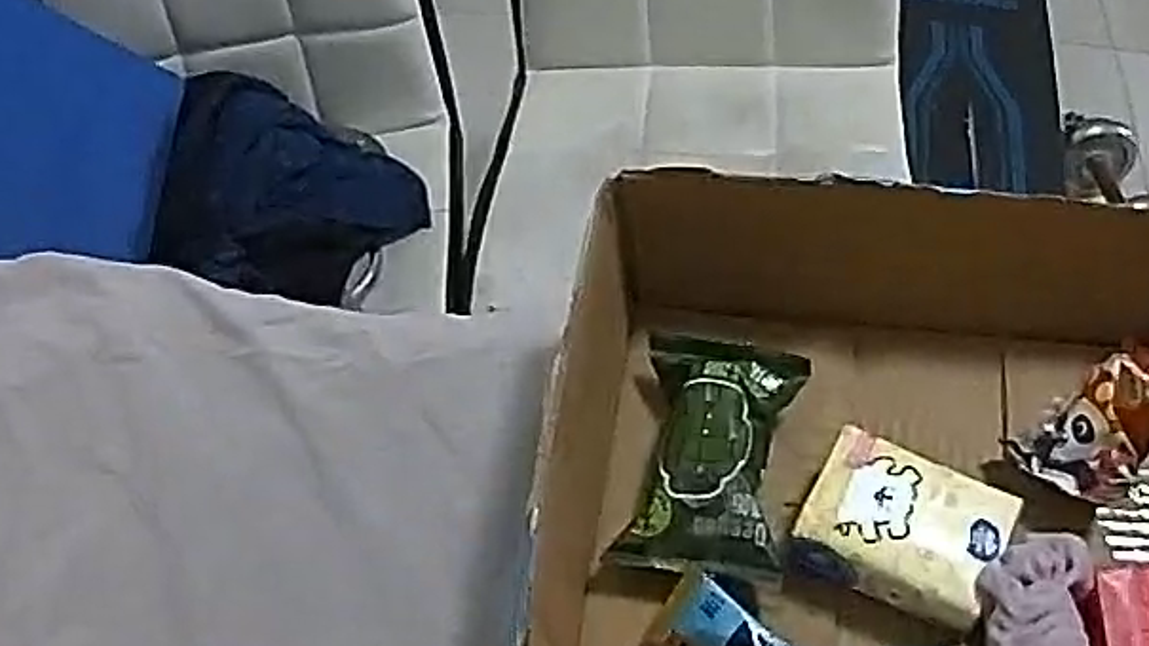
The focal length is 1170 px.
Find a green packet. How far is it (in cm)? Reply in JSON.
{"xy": [722, 392], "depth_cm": 55.6}
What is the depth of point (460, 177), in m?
1.18
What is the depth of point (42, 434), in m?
0.62
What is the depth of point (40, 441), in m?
0.62
